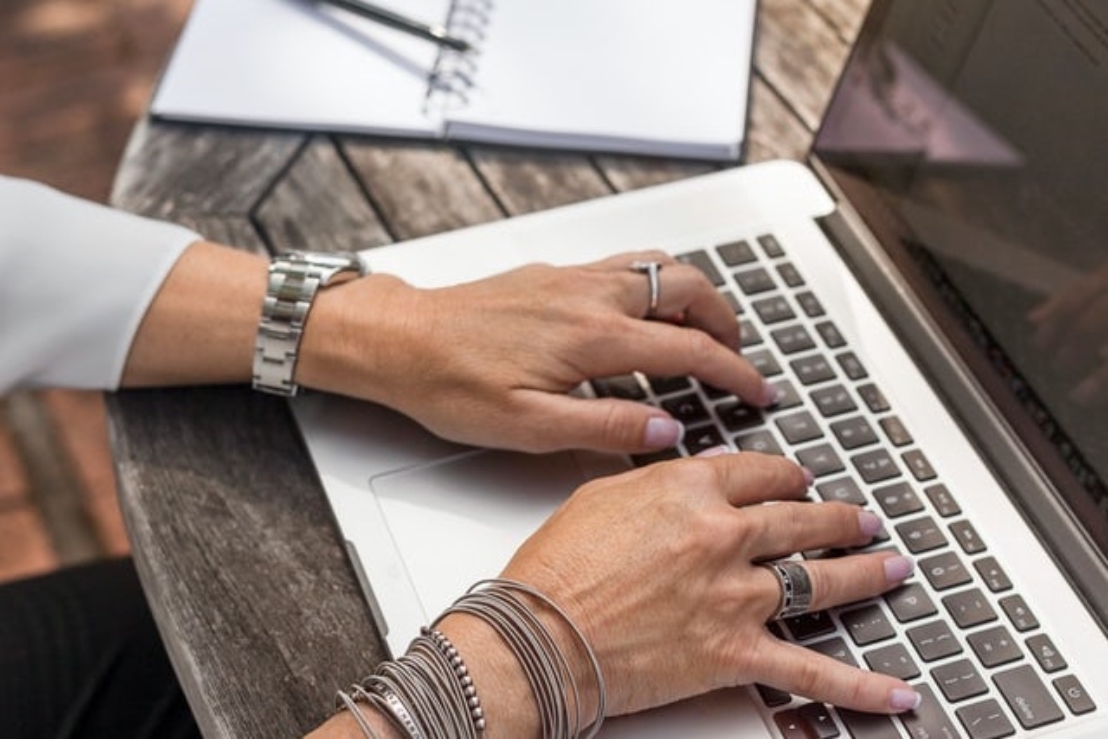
- Could you tell me how long the wristwatch is in the real world? Answer in a sentence.
- I'd put the wristwatch at 5.8 cm.
